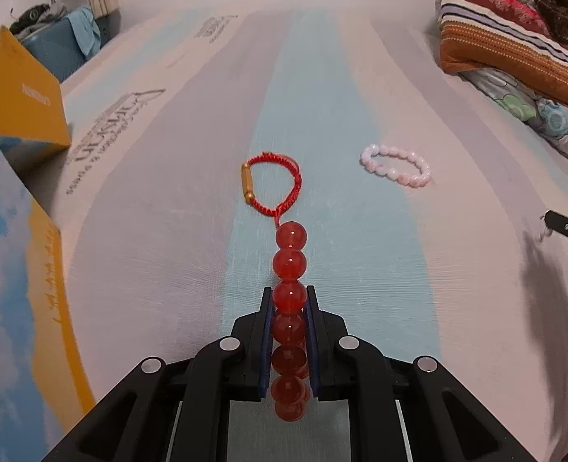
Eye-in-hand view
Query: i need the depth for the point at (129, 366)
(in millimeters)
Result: Around 129 millimeters.
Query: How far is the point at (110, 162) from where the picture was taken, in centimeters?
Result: Maybe 24.0 centimeters.
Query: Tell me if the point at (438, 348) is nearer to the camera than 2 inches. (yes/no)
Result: No
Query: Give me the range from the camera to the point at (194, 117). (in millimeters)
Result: The point at (194, 117) sits about 294 millimeters away.
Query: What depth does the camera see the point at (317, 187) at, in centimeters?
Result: 22.1 centimeters, roughly.
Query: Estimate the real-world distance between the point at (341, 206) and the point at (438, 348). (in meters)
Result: About 0.138 meters, straight-line.
